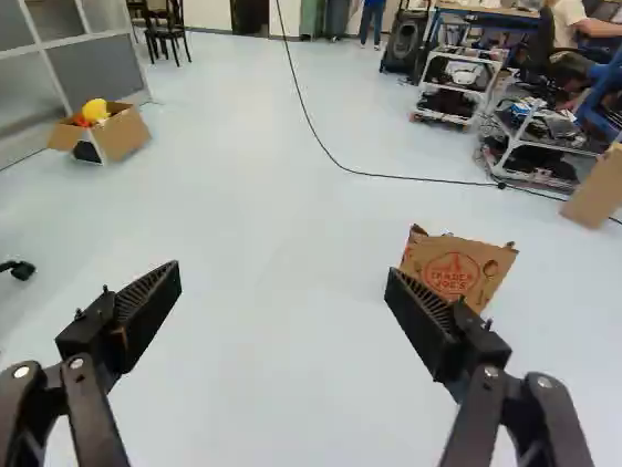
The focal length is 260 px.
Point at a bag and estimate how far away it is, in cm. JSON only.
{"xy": [460, 269], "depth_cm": 98.8}
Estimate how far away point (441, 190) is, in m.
1.732
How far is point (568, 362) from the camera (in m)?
0.941
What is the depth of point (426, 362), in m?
0.132
